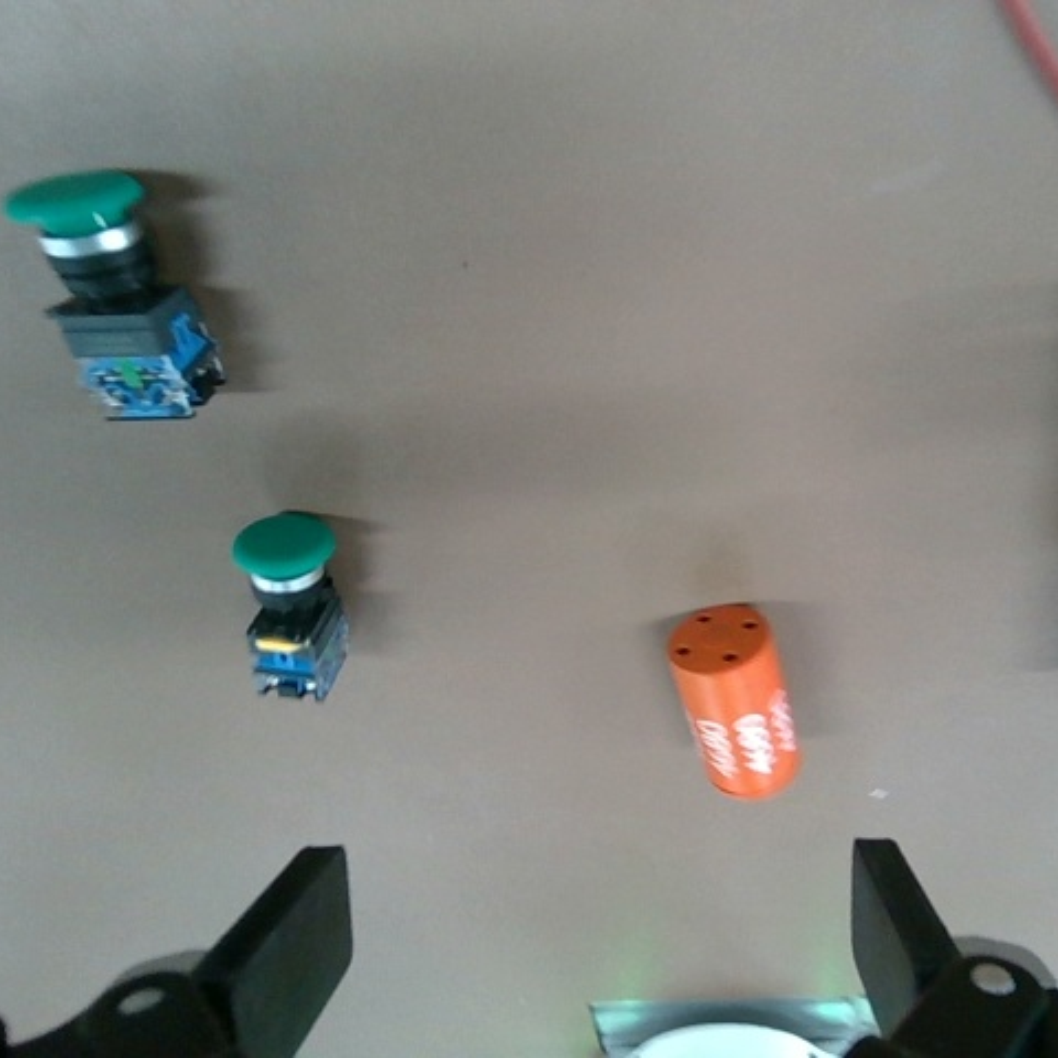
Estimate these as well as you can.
Which of the green button near column 287, row 545 or the green-capped button near column 76, row 203 is the shorter distance from the camera?
Answer: The green-capped button
The orange cylinder length? No need to be exact.
Answer: ~0.09 m
To grasp the green button near column 287, row 545, what opening width is needed? No need to be exact.
Answer: ~0.04 m
How broad is the orange cylinder? No need to be exact.
Answer: ~0.04 m
